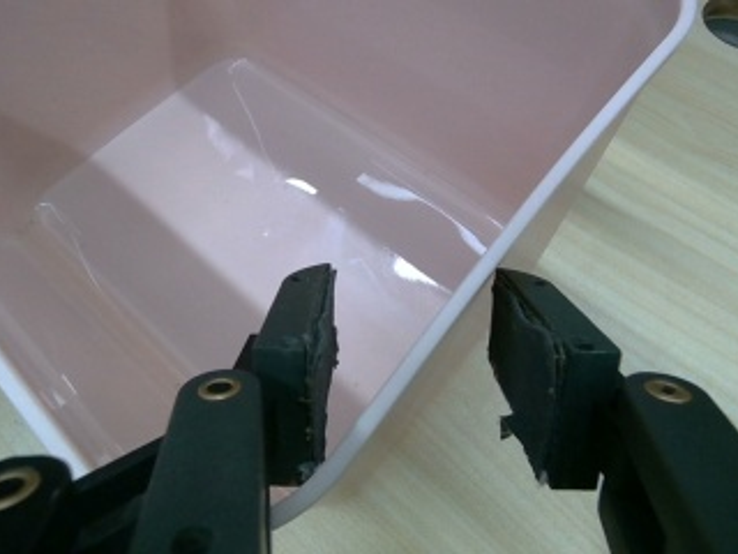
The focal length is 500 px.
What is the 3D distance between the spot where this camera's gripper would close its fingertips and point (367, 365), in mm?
94

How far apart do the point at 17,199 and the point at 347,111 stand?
0.163 meters

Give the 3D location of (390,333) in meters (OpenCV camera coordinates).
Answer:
(0.009, 0.023, 0.208)

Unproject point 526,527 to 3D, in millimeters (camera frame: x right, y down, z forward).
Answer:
(57, 90, 180)

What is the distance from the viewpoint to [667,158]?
0.244m

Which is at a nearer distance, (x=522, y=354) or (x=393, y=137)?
(x=522, y=354)

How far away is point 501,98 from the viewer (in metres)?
0.186

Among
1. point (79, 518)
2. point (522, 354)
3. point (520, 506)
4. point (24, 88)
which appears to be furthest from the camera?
point (24, 88)

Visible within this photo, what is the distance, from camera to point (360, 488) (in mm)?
188

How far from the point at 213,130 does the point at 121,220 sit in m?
0.065

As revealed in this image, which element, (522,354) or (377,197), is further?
(377,197)

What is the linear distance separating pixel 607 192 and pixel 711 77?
10.0 cm

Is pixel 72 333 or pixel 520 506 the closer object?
pixel 520 506

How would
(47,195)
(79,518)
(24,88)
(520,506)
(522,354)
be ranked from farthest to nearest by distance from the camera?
(47,195) → (24,88) → (520,506) → (522,354) → (79,518)

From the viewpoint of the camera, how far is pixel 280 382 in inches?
2.89

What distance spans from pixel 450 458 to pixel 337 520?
0.048 m

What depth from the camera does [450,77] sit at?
0.195 m

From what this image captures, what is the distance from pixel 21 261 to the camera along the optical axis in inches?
9.05

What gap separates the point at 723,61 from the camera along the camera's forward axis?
0.270m

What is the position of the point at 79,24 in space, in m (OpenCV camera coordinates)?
(-0.124, -0.108, 0.213)

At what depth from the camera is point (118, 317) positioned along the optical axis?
0.714 ft

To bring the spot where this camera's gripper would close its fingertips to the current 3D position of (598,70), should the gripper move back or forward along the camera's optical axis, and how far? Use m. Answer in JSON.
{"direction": "forward", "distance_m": 0.037}

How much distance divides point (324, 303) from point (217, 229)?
0.161 meters

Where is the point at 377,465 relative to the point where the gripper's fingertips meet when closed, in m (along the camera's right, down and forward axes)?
(-0.006, 0.065, 0.079)

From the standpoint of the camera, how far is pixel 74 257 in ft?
0.755

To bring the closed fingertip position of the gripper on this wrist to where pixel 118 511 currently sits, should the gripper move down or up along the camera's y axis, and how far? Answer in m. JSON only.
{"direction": "down", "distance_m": 0.023}

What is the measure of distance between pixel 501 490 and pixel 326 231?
12.9 cm
